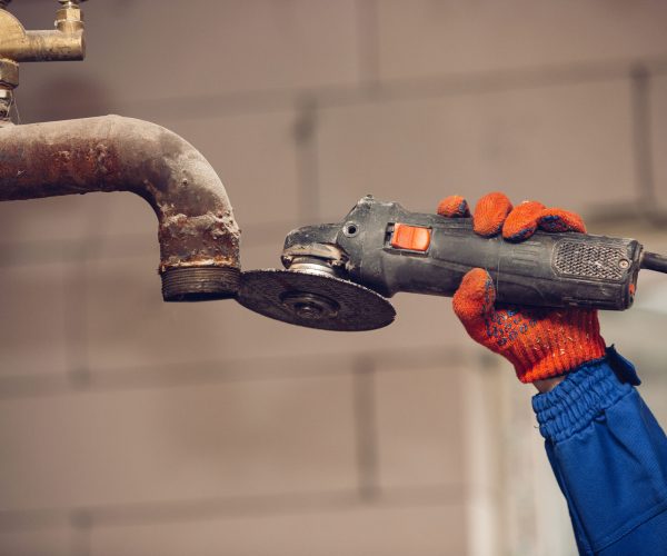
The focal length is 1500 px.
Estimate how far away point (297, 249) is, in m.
1.194
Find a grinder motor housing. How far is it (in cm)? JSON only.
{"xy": [459, 249], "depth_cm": 117.9}
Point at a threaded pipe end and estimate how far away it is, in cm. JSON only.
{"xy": [200, 284], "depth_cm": 115.1}
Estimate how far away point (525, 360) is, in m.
1.241
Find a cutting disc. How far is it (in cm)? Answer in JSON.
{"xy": [314, 300], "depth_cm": 116.3}
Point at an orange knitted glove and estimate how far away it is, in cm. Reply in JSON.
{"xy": [523, 326], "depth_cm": 121.7}
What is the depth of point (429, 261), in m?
1.182
